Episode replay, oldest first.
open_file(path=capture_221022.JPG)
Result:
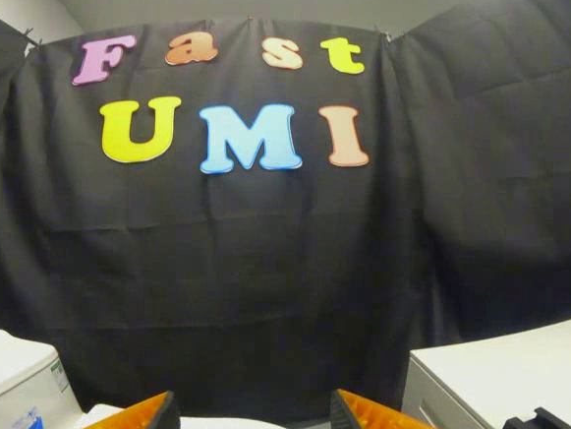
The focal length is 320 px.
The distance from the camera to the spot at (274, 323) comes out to 107 centimetres.
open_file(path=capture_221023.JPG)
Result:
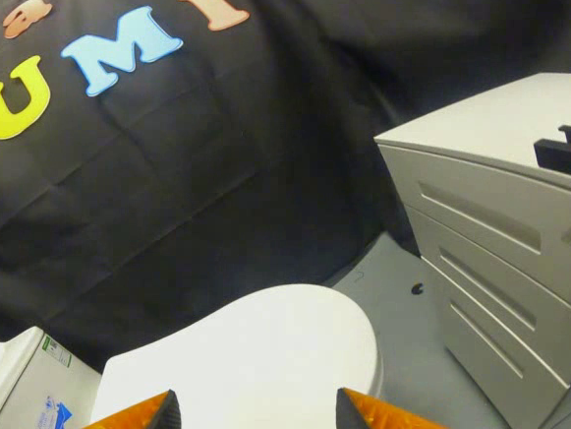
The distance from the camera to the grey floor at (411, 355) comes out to 70 centimetres.
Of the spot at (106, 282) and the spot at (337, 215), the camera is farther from the spot at (337, 215).
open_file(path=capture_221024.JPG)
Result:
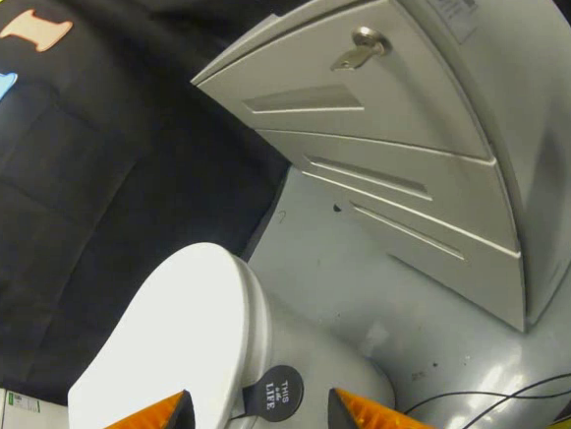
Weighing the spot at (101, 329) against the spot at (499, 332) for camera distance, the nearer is the spot at (499, 332).
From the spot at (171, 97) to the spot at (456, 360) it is 119 centimetres.
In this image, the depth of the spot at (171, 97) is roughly 104 centimetres.
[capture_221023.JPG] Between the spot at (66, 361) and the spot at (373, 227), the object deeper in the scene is the spot at (373, 227).
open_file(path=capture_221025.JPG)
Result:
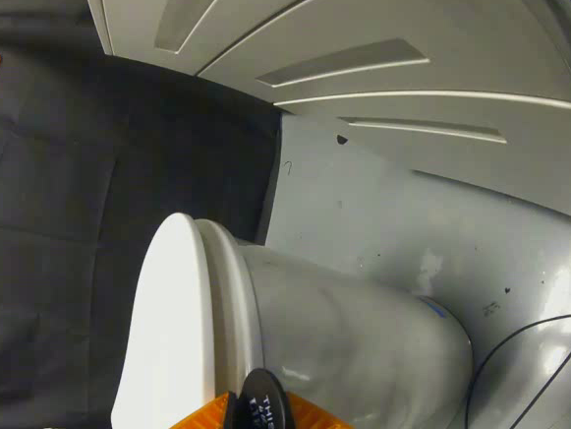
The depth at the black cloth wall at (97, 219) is 87 centimetres.
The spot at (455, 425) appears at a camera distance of 31 centimetres.
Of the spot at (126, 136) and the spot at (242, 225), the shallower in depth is the spot at (126, 136).
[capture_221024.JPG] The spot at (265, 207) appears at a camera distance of 132 centimetres.
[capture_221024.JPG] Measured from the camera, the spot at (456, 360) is 45 centimetres away.
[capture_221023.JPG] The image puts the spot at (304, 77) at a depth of 115 centimetres.
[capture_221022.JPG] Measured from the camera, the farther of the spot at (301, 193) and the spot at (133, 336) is the spot at (301, 193).
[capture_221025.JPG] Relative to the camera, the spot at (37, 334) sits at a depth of 74 centimetres.
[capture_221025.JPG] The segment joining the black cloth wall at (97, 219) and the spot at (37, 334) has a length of 48 centimetres.
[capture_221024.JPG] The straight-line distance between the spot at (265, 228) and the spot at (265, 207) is 17 centimetres.
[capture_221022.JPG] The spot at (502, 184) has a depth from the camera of 86 centimetres.
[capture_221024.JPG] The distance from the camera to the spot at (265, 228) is 118 centimetres.
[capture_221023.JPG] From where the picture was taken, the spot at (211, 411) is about 28 centimetres away.
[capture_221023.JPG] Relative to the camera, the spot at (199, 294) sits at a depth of 107 centimetres.
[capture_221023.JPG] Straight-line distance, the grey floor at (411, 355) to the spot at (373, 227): 74 centimetres.
